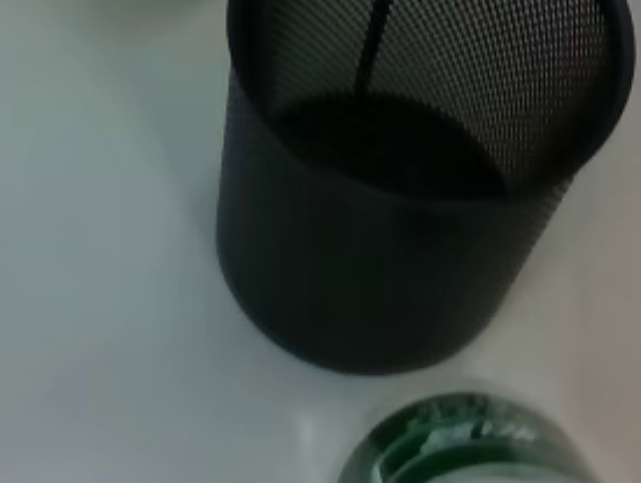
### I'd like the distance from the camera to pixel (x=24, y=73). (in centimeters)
roughly 38.4 cm

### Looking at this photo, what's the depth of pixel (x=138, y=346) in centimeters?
roughly 35.6 cm

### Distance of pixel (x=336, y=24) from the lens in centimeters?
roughly 34.4 cm

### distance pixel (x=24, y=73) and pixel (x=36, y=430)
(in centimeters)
roughly 10.1 cm

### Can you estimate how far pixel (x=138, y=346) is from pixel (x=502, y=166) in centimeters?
roughly 10.6 cm

